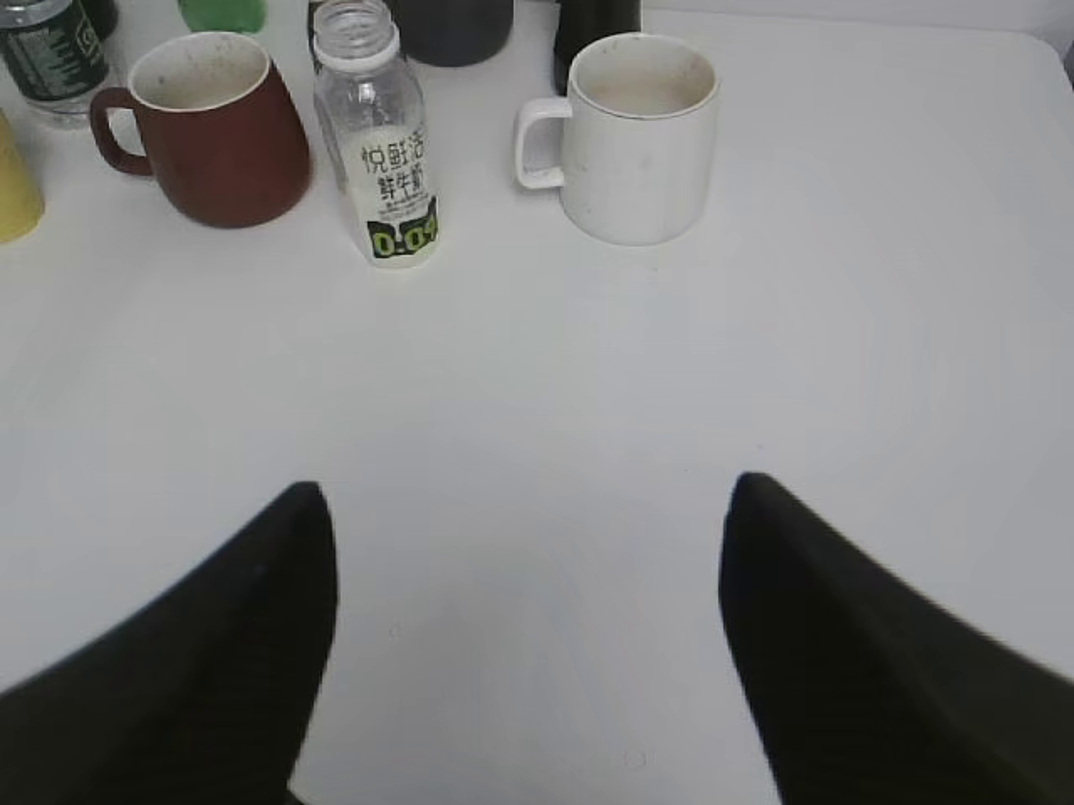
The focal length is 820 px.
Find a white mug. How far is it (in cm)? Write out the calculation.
Position in the image: (638, 145)
Endpoints: (600, 238), (632, 32)
Apparent span = sqrt((632 - 600)**2 + (238 - 32)**2) = 208 px
Actual span ~ 11.4 cm
Depth = focal length * actual span / apparent span = 820 * 11.4 / 208 = 44.9 cm
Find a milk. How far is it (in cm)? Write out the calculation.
Position in the image: (383, 148)
Endpoints: (324, 139), (425, 125)
Apparent span = sqrt((425 - 324)**2 + (139 - 125)**2) = 102 px
Actual span ~ 5.3 cm
Depth = focal length * actual span / apparent span = 820 * 5.3 / 102 = 42.6 cm
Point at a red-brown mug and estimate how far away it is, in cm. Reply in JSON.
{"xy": [217, 135], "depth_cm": 43.9}
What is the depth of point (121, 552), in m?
0.37
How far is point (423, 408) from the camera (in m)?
0.41
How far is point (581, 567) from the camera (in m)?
0.36
